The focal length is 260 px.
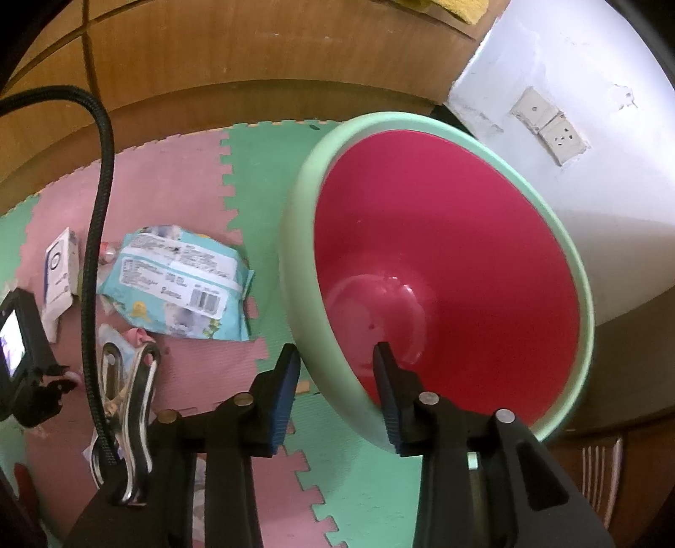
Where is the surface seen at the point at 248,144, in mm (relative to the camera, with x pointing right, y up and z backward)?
(-164, 270, -429)

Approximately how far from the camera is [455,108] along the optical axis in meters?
0.504

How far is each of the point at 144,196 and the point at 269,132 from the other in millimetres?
274

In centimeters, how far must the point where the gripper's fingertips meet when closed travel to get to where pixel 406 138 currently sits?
14.4

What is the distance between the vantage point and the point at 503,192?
170 mm

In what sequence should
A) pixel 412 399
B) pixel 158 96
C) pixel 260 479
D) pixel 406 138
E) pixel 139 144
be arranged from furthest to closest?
pixel 139 144 → pixel 158 96 → pixel 260 479 → pixel 406 138 → pixel 412 399

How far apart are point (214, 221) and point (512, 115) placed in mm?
623

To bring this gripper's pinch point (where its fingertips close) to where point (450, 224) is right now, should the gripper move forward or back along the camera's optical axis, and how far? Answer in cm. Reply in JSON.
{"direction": "forward", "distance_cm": 6.7}

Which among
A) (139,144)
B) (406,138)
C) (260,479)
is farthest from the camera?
(139,144)

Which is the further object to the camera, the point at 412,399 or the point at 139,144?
the point at 139,144

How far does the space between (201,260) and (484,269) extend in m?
0.289

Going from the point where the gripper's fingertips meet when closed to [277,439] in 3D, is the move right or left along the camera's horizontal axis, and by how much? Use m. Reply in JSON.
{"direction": "left", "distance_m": 0.018}

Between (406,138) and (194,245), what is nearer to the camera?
(406,138)

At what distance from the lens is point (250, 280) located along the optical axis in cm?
33.1

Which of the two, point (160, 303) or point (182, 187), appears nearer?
point (160, 303)

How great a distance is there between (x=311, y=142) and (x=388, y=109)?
0.754 ft

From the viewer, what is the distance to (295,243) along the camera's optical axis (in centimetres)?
9.7

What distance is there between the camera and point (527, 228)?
0.168 meters

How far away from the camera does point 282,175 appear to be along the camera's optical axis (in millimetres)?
418

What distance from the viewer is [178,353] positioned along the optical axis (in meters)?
0.275

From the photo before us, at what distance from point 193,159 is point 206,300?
297 millimetres

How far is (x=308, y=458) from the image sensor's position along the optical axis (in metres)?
0.271

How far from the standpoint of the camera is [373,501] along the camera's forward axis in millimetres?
263

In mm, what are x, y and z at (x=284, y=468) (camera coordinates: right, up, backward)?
(-61, -220, -258)

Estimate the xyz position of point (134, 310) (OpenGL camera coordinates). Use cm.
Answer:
(-23.0, -2.7, -23.7)

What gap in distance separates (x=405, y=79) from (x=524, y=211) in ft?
1.509

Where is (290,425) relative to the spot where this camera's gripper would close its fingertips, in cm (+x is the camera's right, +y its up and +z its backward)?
(-5.5, -13.1, -15.5)
